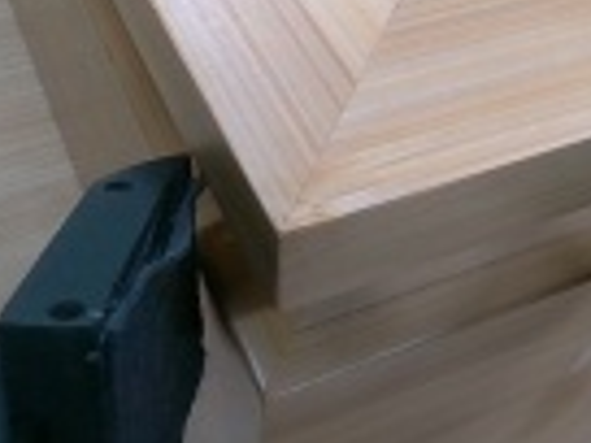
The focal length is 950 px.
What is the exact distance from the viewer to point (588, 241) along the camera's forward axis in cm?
9.7

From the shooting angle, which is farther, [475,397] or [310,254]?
[475,397]

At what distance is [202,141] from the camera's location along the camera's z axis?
0.089m

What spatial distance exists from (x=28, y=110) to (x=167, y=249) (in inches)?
5.48

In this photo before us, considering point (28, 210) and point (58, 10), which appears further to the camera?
point (28, 210)

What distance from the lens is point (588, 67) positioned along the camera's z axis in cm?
8.8

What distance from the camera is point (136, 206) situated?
8.6 cm

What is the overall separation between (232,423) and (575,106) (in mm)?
52

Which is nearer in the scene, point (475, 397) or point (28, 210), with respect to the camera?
point (475, 397)

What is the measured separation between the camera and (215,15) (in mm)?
91

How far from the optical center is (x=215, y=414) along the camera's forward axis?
0.380 feet

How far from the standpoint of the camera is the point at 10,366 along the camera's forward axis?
0.235 feet

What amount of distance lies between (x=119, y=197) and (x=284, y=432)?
0.031 metres

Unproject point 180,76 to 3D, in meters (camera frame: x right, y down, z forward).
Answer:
(-0.011, -0.014, 0.090)

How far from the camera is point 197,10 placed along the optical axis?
91mm

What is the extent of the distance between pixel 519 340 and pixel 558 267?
1.6 cm

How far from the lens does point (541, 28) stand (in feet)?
0.299

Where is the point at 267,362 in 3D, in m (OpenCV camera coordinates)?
(-0.003, 0.013, 0.089)

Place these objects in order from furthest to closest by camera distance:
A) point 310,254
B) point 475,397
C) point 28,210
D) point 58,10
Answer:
point 28,210
point 58,10
point 475,397
point 310,254

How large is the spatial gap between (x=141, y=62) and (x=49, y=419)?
0.159 feet

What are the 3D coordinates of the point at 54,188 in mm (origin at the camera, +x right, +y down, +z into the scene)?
(-50, -7, 199)

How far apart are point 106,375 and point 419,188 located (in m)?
0.029

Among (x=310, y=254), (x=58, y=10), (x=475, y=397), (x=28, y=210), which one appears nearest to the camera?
(x=310, y=254)
